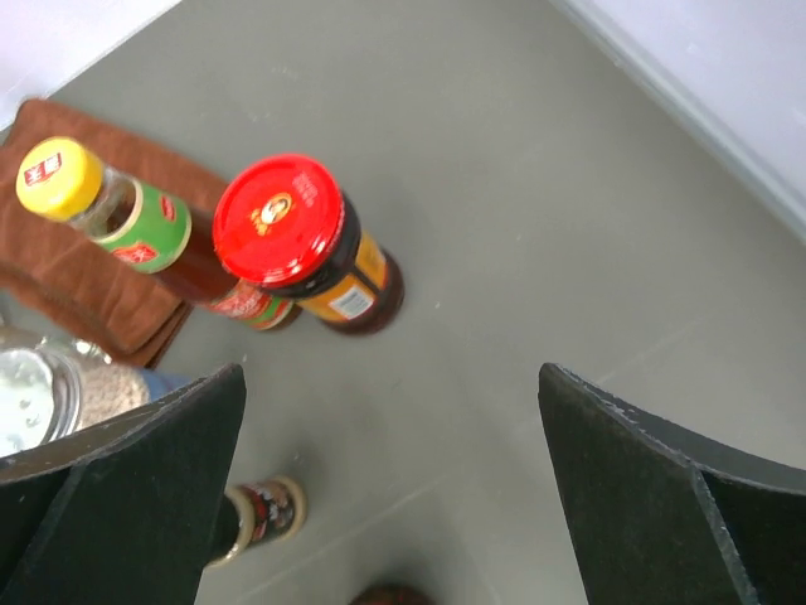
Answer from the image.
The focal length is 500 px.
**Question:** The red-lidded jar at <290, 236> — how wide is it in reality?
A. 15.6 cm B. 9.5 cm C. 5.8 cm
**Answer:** C

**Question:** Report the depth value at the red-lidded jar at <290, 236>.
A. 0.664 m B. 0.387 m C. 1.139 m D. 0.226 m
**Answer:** D

